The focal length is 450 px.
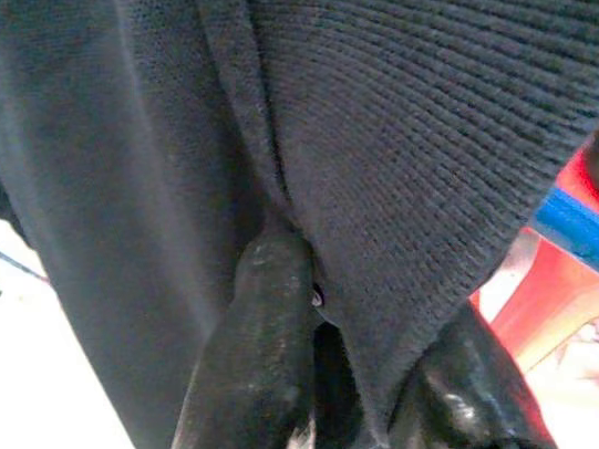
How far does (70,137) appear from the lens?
4.57 inches

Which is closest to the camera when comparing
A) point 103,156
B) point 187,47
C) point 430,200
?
point 430,200

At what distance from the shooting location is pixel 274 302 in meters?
0.06

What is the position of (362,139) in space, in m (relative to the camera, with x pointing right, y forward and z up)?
(0.009, 0.062, 0.012)

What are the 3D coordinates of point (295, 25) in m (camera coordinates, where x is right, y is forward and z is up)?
(-0.001, 0.066, 0.029)

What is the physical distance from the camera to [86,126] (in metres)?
0.11

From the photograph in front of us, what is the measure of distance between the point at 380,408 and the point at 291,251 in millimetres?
27

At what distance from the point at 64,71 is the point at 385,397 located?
4.00 inches

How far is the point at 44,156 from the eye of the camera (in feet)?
0.40

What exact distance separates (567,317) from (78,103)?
1.787ft

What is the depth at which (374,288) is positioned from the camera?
0.06 m

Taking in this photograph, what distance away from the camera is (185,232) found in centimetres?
10.0

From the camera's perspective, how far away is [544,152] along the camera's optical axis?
5.0cm

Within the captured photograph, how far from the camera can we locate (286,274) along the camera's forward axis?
0.07 meters

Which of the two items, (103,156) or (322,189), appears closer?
(322,189)

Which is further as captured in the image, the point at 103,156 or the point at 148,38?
the point at 103,156

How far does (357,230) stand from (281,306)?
1.5cm

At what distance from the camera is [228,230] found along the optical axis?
0.10 m

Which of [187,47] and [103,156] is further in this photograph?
[103,156]

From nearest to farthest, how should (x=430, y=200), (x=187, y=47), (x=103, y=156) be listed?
(x=430, y=200)
(x=187, y=47)
(x=103, y=156)

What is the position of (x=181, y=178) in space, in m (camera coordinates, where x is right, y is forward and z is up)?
(-0.024, 0.091, 0.009)

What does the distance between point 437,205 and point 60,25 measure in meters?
0.10
